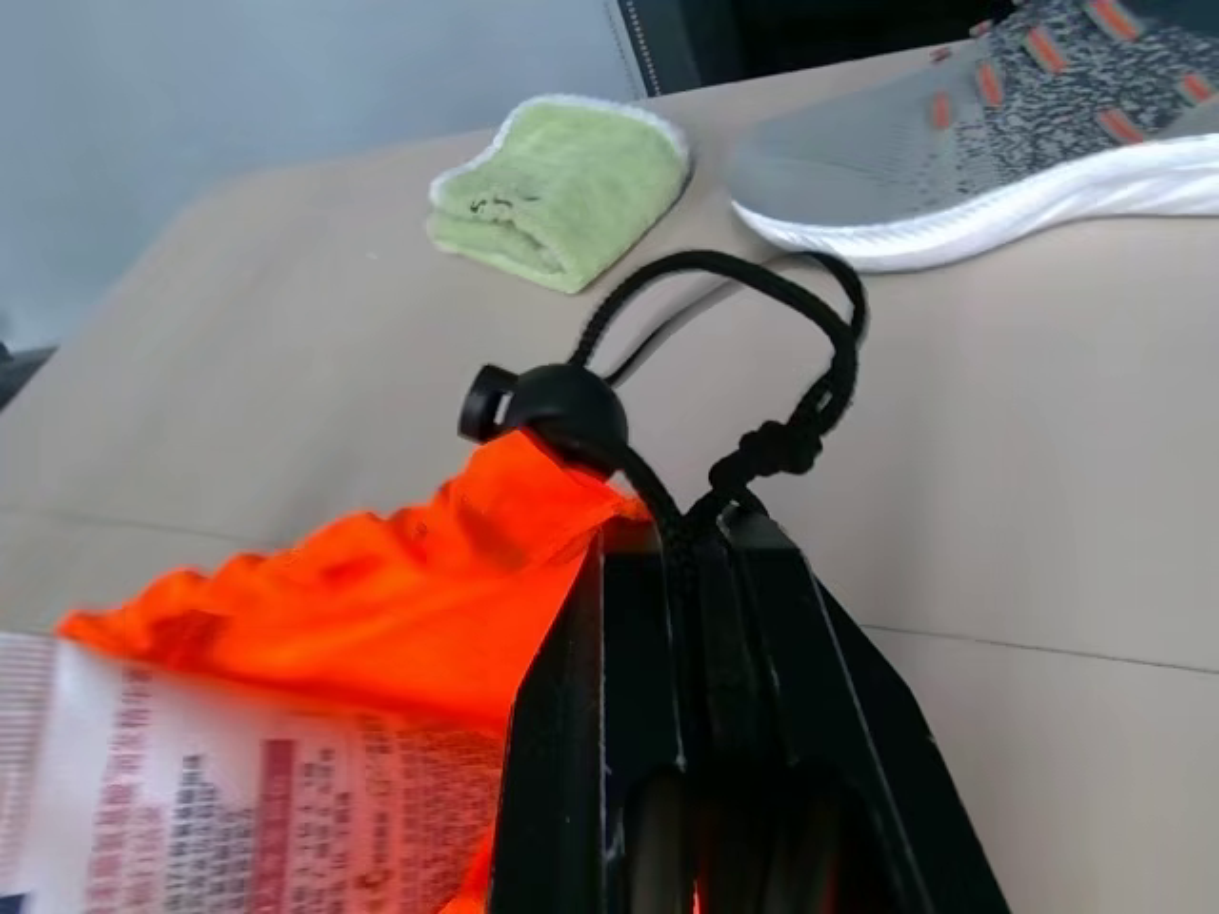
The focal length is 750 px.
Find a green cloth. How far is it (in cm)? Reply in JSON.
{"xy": [578, 176], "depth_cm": 43.9}
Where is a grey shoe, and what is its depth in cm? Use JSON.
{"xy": [1077, 113], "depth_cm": 29.6}
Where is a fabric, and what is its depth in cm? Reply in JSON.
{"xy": [416, 610], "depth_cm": 12.2}
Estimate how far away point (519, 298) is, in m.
0.454
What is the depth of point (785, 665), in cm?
6.5
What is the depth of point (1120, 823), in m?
0.207
